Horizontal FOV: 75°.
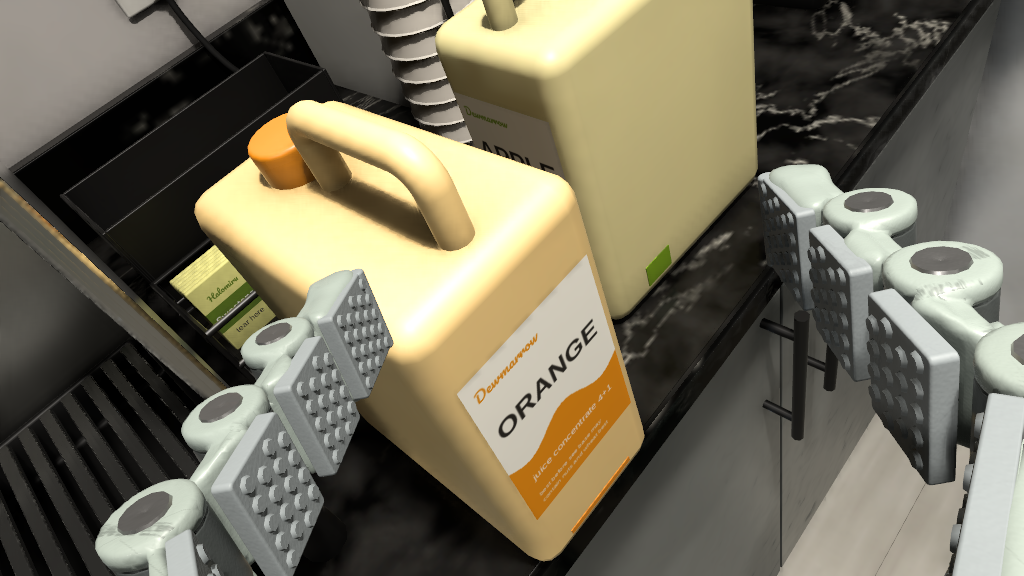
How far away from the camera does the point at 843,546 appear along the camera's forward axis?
45.13 inches

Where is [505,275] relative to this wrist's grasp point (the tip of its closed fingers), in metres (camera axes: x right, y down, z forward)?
(-0.013, -0.004, 0.082)

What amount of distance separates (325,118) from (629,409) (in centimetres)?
20.5

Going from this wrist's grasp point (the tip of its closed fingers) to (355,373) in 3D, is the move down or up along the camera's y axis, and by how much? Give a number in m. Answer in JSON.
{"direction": "down", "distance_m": 0.019}

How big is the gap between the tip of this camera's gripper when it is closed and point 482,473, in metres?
0.148

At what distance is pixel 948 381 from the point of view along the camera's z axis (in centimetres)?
8.4

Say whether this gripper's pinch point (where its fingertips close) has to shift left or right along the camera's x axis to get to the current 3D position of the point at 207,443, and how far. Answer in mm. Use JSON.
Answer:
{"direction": "left", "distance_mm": 62}

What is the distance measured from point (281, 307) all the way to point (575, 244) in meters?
0.148

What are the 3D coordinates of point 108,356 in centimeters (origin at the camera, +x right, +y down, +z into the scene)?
(-23.2, 3.9, 38.4)

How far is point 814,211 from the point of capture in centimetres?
12.4

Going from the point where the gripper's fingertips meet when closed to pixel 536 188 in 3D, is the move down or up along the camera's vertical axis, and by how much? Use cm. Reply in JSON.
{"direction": "up", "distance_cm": 3.5}

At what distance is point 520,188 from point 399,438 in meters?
0.188

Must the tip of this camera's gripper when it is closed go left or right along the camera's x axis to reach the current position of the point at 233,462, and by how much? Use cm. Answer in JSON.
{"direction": "left", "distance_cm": 5.4}

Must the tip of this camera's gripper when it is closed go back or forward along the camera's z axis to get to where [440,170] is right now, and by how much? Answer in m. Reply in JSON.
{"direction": "forward", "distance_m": 0.064}

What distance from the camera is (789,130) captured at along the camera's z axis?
1.705 ft

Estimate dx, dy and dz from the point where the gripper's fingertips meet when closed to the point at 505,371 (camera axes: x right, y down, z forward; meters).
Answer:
(-0.013, 0.032, 0.101)

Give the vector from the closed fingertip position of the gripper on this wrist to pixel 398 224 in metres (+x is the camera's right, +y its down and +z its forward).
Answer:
(-0.053, -0.023, 0.101)

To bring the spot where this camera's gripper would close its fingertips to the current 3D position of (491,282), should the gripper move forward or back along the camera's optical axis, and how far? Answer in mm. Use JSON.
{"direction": "forward", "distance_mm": 79}

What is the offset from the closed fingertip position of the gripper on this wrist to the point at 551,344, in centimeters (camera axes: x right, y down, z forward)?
(0.5, 2.3, 11.7)

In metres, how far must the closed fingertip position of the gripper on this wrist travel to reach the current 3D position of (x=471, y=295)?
0.078
